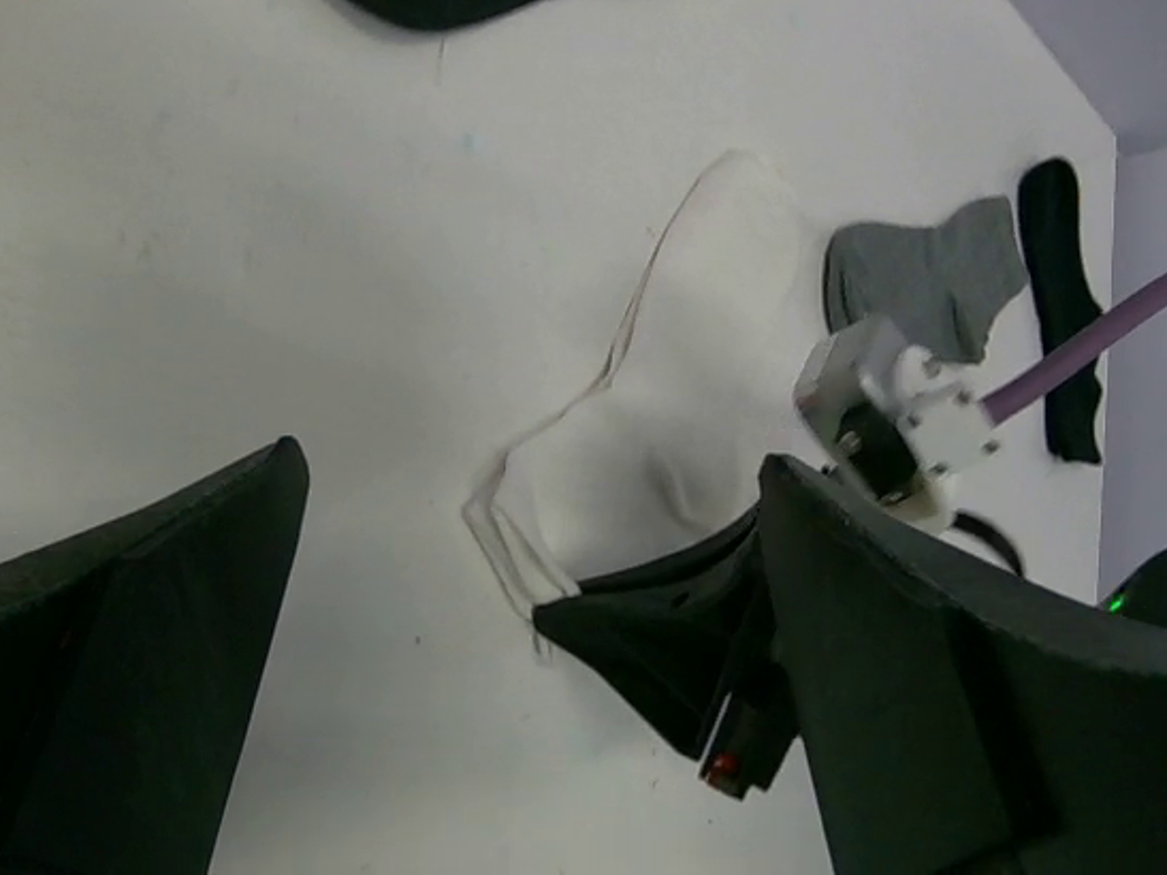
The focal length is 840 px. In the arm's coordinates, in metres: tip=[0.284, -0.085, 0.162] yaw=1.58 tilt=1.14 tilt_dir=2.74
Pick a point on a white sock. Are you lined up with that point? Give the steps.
White sock: pixel (643, 468)
Going straight down, the gripper lands at: (227, 458)
Gap right in the picture ≈ 0.186 m
Gap up in the picture ≈ -0.004 m
Picture right, in the arm's axes = (cos(yaw), sin(yaw)) = (cos(1.58), sin(1.58)) = (-0.009, 1.000)
Picture up, in the arm's axes = (-sin(yaw), cos(yaw)) = (-1.000, -0.009)
Move = gap right × picture right + gap up × picture up = 0.186 × (-0.009, 1.000) + (-0.004) × (-1.000, -0.009) = (0.002, 0.186) m
New position = tip + move = (0.284, -0.085) + (0.002, 0.186) = (0.286, 0.101) m
Distance to move = √(0.002² + 0.186²) = 0.186 m
Lined up (within 0.02 m)? 0.186 ≥ 0.02, so no
